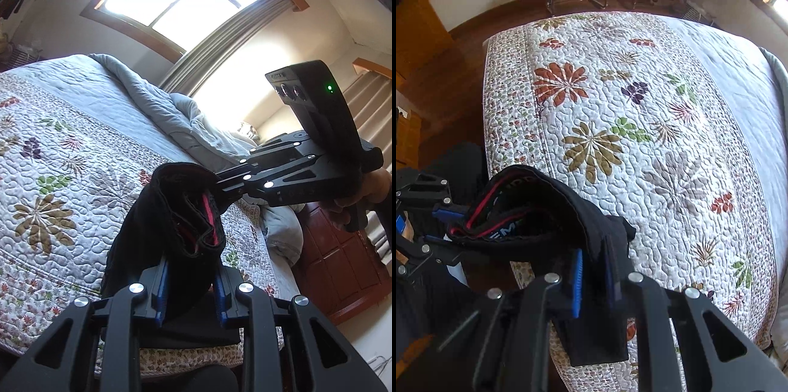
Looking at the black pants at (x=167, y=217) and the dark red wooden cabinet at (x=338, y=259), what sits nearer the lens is the black pants.
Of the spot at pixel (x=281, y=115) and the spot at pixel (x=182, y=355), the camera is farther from the spot at pixel (x=281, y=115).
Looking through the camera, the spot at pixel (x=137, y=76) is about 108 centimetres away.
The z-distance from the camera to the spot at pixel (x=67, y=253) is 27 centimetres.
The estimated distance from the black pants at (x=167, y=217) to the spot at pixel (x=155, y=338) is 30 centimetres.
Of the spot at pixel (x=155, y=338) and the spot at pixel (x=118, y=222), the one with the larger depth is the spot at pixel (x=118, y=222).
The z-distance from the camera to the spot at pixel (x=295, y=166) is 14 centimetres.
